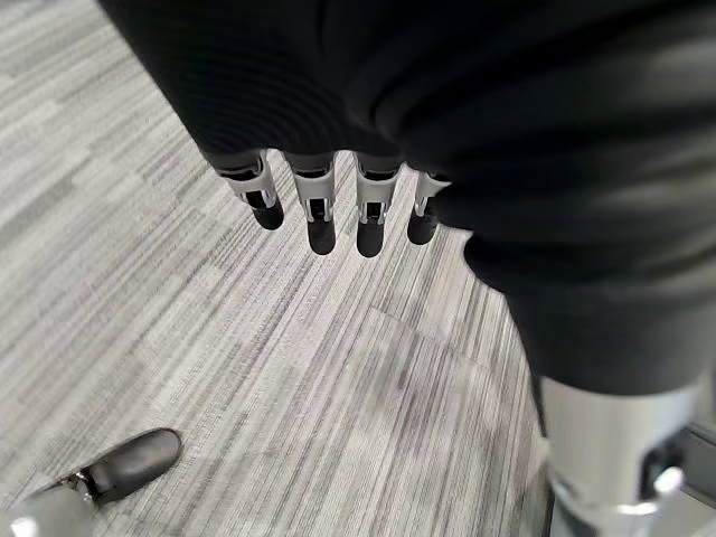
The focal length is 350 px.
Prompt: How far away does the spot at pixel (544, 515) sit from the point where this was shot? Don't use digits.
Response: Sixty centimetres

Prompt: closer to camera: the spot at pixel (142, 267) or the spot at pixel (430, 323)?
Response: The spot at pixel (142, 267)

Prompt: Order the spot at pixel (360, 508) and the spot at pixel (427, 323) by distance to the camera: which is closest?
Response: The spot at pixel (360, 508)

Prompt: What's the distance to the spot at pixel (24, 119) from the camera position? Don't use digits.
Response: Fifty-four centimetres

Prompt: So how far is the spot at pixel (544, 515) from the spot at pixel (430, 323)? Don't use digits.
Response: Thirty-eight centimetres

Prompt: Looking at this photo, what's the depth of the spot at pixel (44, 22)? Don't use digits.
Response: Sixty-one centimetres

